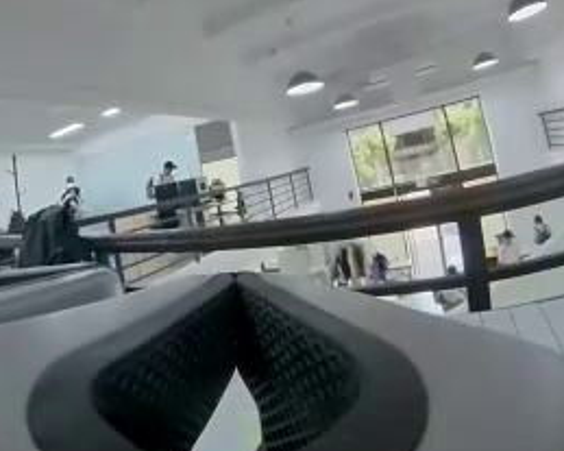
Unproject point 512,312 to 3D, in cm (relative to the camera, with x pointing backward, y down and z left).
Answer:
(-69.2, 21.8, -49.6)

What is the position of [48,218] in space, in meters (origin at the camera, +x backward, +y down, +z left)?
(-1.277, 0.034, 1.007)

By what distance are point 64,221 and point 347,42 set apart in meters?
5.47

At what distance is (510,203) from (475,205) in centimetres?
8.7

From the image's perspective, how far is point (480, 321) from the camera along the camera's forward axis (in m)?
0.71

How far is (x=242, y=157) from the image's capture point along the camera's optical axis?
222.56 inches

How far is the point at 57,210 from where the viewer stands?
1.31 meters

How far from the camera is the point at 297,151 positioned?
6.93m

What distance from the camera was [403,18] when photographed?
448.4cm

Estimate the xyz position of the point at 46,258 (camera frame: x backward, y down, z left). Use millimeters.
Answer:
(-1232, 199, 960)

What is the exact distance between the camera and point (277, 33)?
4.65m

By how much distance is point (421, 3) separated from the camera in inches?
154.87

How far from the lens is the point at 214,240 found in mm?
1071

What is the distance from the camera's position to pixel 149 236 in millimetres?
1249

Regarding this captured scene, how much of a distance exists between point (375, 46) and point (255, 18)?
8.068 feet
